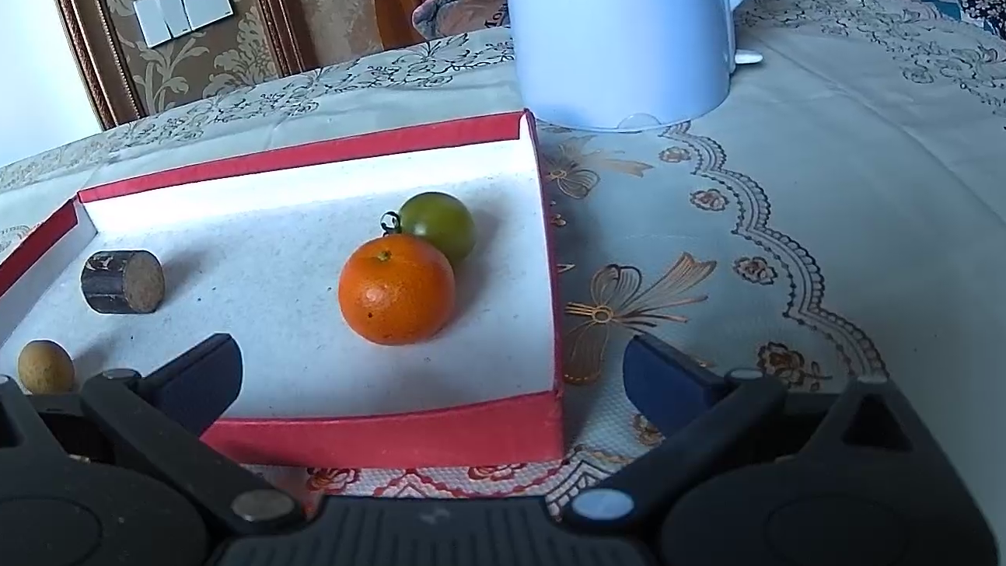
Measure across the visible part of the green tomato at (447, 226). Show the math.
Real size ~ 3.3 cm
Edges: (407, 200), (474, 244)
Apparent size = sqrt((474 - 407)**2 + (244 - 200)**2) = 80 px
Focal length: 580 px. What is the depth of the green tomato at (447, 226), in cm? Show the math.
Depth = focal length * real size / apparent size = 580 * 3.3 / 80 = 23.9 cm
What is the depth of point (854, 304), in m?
0.170
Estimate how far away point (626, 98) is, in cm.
32.9
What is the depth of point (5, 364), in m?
0.250
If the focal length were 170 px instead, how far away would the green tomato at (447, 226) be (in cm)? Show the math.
Depth = focal length * real size / apparent size = 170 * 3.3 / 80 = 7.0 cm
